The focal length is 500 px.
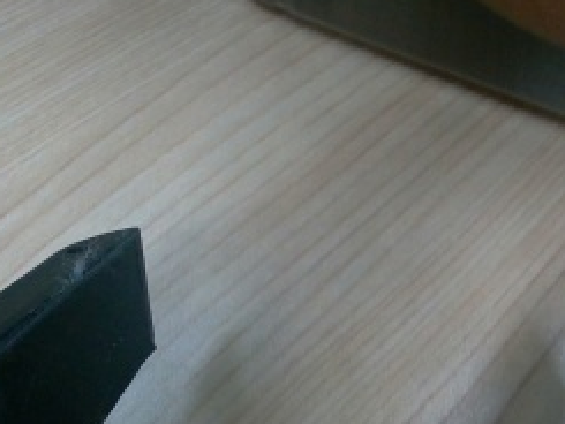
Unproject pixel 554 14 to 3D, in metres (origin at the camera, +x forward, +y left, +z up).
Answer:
(0.109, -0.062, 0.045)

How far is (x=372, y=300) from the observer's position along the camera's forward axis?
0.377 ft

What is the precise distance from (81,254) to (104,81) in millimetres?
87

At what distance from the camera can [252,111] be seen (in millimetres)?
143

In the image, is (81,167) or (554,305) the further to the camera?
(81,167)

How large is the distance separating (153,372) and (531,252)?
93 mm

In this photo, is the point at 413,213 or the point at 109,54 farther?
the point at 109,54

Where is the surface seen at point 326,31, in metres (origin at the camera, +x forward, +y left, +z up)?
(0.154, -0.014, 0.055)

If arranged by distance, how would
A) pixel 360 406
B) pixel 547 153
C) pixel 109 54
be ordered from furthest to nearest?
pixel 109 54 > pixel 547 153 > pixel 360 406

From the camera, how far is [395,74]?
0.473 ft

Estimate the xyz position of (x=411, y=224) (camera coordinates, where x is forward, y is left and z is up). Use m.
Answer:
(0.122, -0.032, -0.003)

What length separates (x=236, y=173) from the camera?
0.441 ft

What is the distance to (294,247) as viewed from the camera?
12.3 cm

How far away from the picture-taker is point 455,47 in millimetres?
131

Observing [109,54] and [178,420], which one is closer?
[178,420]

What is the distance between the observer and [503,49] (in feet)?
0.405

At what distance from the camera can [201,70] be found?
15.2 centimetres

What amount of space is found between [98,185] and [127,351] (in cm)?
6.5

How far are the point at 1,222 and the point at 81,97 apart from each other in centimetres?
4.1

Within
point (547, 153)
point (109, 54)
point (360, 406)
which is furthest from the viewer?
point (109, 54)

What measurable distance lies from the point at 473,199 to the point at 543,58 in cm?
3.9

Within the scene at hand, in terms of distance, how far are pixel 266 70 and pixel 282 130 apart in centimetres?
2.2

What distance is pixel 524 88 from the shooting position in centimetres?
13.0
